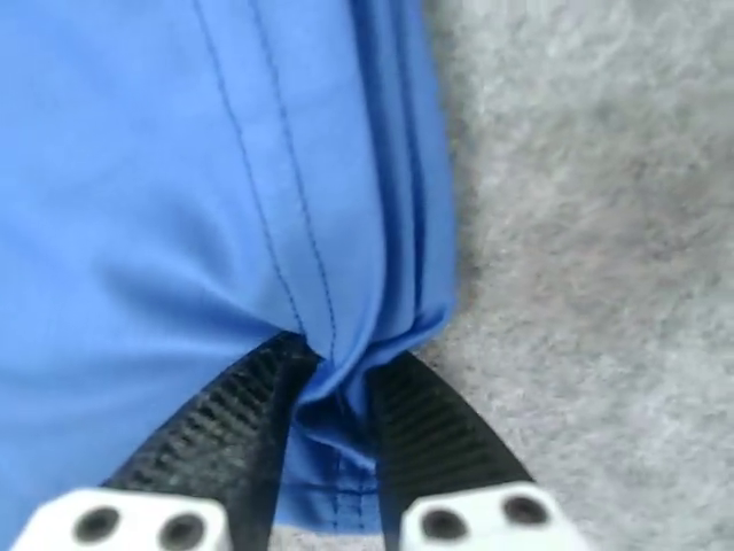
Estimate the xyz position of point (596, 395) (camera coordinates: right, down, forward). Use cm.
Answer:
(5.3, 2.8, 11.8)

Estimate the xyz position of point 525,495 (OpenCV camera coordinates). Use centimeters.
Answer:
(2.5, 3.4, 7.9)

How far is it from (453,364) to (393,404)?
0.72 inches

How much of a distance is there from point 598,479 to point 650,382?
33mm

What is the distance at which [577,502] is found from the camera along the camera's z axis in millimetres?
138

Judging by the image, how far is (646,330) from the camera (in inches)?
4.28

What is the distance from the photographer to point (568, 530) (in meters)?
0.074

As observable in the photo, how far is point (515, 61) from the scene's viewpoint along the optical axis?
82 mm

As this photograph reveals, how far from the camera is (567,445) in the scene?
12.7 centimetres

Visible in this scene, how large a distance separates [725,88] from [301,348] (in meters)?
0.092

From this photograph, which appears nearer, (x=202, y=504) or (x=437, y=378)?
(x=202, y=504)

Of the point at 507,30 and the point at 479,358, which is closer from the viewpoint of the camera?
the point at 507,30

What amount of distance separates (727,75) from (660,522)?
0.391 ft

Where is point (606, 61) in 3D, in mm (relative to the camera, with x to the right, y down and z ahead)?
(38, -33, 82)

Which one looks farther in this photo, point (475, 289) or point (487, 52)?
point (475, 289)

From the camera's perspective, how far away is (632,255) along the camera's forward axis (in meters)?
0.100

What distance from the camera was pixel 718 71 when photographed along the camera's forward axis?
8.3 centimetres

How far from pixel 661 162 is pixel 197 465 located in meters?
0.094

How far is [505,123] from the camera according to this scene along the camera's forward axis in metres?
0.087

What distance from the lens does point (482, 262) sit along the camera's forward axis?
3.97 inches
